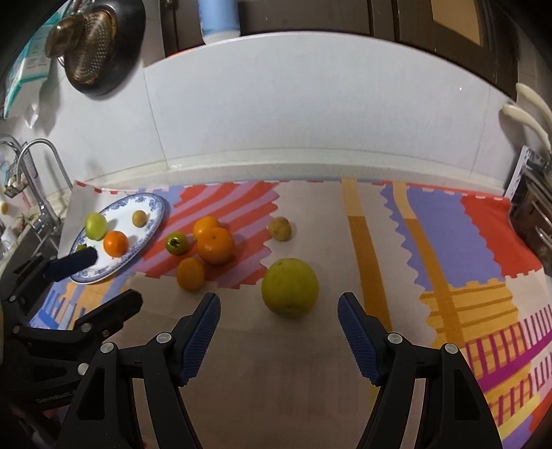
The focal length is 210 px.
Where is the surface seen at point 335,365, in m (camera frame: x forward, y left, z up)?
(0.149, -0.046, -0.106)

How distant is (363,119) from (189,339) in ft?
1.091

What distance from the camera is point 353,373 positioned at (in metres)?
0.142

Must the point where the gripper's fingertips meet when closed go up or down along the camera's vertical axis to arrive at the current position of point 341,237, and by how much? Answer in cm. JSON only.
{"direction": "up", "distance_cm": 3.7}

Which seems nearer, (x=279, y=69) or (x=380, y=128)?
(x=279, y=69)

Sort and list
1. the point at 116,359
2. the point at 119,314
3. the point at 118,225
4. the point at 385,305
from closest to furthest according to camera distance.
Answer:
1. the point at 116,359
2. the point at 119,314
3. the point at 385,305
4. the point at 118,225

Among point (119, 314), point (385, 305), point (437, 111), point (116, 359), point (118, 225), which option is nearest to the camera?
point (116, 359)

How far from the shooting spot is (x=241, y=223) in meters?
0.286

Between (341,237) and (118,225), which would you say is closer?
(341,237)

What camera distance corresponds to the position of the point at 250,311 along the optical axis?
0.635ft

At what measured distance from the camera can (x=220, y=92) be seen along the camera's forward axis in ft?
0.835

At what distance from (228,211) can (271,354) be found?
215 mm

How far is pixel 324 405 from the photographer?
125 mm

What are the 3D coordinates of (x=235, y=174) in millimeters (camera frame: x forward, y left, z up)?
(340, 73, 105)

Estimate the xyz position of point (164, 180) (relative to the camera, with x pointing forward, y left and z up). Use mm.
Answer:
(357, 221, 110)

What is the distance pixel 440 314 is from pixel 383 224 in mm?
144

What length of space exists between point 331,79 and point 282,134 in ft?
0.379

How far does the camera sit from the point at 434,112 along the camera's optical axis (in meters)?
0.225

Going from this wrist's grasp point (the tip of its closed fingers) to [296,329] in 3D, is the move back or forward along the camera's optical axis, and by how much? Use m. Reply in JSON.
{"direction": "forward", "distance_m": 0.048}

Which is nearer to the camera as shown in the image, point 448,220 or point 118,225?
point 448,220

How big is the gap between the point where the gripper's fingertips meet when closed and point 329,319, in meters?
0.080

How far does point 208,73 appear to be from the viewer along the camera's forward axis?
231 mm

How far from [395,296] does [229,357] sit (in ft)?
0.560

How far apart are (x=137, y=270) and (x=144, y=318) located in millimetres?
78

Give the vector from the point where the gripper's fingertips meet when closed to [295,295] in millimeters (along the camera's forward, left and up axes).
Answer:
(32, -11, -8)

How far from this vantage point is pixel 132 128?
293 millimetres

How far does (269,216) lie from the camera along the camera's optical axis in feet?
0.963
